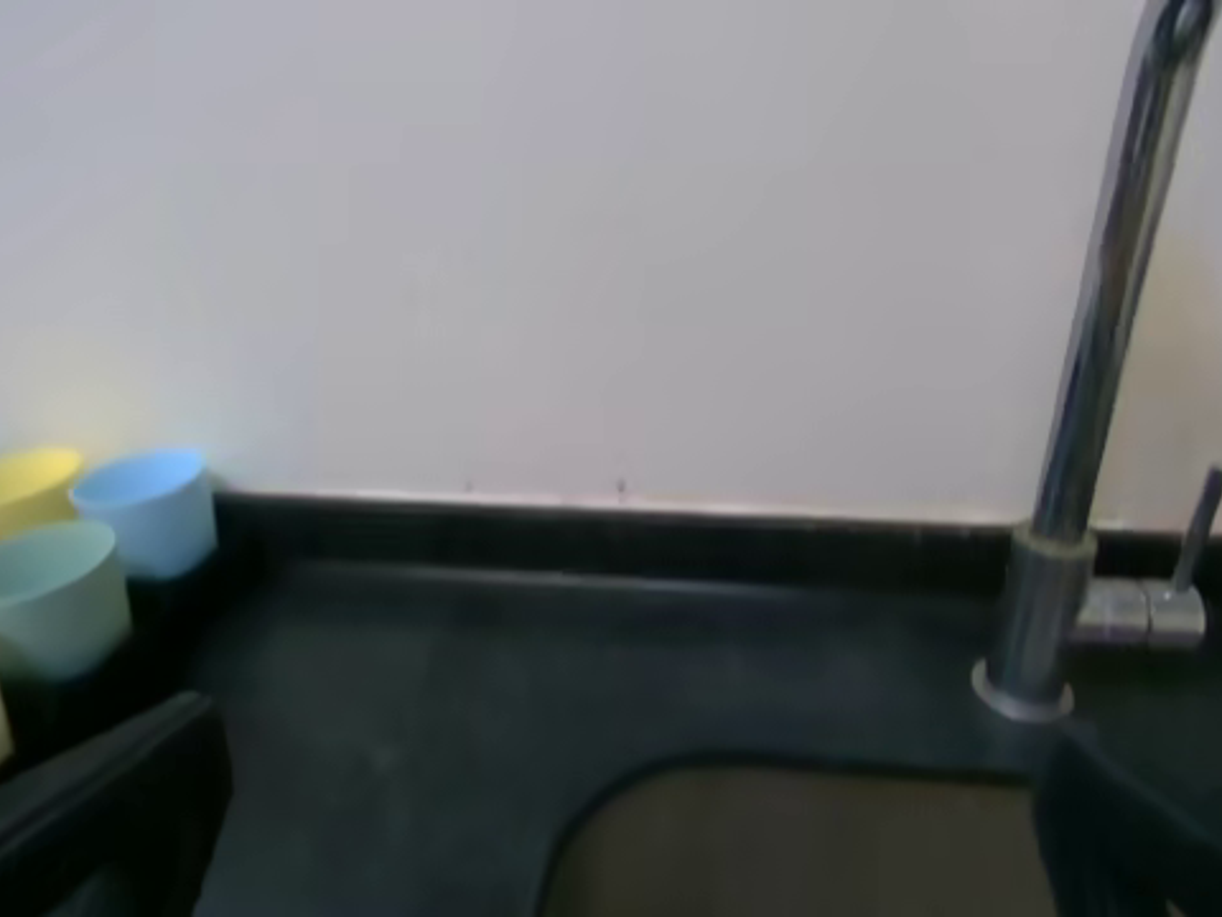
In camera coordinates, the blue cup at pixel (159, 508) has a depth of 48.9 cm.
